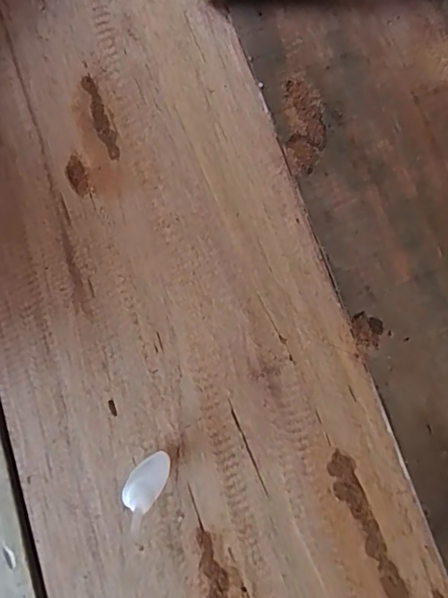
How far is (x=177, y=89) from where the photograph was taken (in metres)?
0.40

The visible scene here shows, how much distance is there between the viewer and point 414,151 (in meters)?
0.40

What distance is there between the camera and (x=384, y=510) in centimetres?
40.1

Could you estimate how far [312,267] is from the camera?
39.9 centimetres

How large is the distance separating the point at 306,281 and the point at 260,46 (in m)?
0.21

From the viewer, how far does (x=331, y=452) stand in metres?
0.40

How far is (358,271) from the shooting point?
39.9 centimetres

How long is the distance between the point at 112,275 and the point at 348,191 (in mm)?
210

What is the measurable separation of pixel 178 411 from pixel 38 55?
33.0 cm

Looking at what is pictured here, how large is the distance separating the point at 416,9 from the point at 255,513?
448 mm

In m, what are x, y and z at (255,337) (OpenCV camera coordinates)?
(0.025, 0.024, 0.399)

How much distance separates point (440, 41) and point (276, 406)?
1.143 feet

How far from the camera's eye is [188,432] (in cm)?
39.9

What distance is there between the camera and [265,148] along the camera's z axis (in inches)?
15.68

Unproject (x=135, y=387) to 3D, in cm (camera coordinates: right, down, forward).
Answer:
(-7.1, 6.2, 39.9)

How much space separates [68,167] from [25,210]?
51 mm

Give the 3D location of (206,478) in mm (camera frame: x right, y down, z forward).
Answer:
(-14, 128, 399)

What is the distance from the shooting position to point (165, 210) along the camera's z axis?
1.306ft
